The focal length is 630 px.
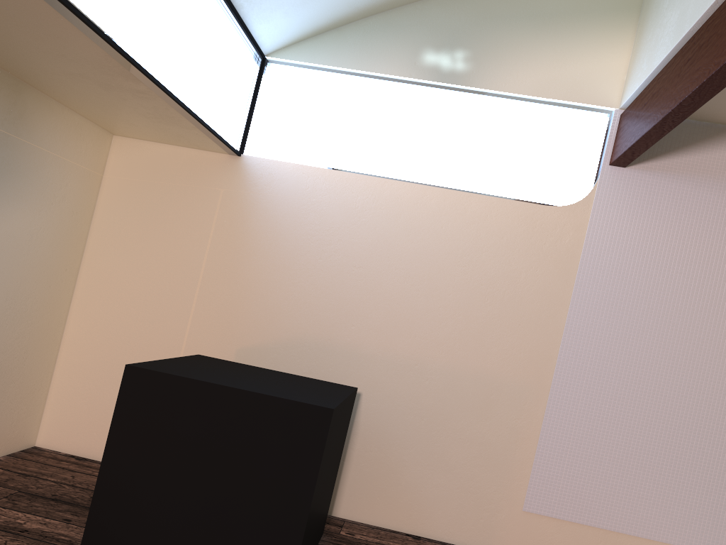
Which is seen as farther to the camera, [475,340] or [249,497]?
[475,340]

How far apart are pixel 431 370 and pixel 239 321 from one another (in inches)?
44.6

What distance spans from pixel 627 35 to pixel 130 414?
326 centimetres

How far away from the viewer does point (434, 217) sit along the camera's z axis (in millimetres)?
3548

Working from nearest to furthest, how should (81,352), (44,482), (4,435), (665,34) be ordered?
1. (665,34)
2. (44,482)
3. (4,435)
4. (81,352)

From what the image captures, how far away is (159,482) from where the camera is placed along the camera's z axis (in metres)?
2.51

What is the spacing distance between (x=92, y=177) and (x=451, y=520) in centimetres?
284

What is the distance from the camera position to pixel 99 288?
147 inches

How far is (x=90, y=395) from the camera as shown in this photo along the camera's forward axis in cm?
372

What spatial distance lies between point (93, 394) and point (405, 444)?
1861 mm

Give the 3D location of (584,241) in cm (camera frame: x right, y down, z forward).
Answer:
(122, -31, 345)

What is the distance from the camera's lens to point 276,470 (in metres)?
2.46

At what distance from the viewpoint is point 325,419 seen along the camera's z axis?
96.2 inches

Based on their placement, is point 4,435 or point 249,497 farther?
point 4,435

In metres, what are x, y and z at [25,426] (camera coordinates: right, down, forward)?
(-1.94, 0.74, 3.60)

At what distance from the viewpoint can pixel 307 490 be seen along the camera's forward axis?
245cm

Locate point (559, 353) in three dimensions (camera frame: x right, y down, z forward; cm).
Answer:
(107, 30, 343)

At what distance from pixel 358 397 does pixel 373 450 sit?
306mm

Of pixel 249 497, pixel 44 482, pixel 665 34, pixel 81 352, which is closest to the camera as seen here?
pixel 249 497

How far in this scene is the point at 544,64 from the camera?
3.56m

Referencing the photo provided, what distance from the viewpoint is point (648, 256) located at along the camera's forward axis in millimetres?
3405

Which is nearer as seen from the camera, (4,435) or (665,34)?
(665,34)

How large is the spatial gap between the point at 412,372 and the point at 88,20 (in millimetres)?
2297
